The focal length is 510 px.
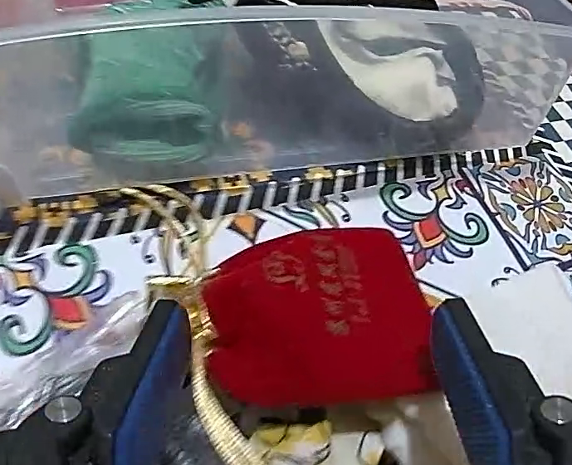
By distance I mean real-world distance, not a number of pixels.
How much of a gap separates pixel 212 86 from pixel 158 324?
0.261 feet

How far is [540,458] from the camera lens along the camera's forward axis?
0.222 feet

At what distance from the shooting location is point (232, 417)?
139 millimetres

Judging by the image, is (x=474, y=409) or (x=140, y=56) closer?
(x=474, y=409)

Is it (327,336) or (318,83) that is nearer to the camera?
(327,336)

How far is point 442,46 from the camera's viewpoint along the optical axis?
159 millimetres

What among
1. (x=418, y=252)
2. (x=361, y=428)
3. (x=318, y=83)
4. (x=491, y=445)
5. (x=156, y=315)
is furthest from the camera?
(x=418, y=252)

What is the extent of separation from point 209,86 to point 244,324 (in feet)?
0.24

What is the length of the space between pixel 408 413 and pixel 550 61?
152mm

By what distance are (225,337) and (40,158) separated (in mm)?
86

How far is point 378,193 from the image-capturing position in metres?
0.21

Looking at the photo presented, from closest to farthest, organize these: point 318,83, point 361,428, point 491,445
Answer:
1. point 491,445
2. point 361,428
3. point 318,83

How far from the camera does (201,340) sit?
13.9cm

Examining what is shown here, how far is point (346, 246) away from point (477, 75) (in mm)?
85

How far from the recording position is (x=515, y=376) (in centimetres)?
8.6

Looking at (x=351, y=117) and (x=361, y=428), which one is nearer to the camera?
(x=361, y=428)

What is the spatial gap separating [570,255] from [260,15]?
17.4 cm

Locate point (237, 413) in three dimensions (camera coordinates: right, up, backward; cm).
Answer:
(-1.4, -5.2, -13.9)

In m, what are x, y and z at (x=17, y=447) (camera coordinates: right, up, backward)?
(-0.042, -0.035, -0.068)

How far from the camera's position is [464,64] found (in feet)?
0.56

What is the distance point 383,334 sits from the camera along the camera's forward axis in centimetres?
13.7

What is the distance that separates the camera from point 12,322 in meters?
0.15

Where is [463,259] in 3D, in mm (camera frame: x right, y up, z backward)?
(72, -12, -198)
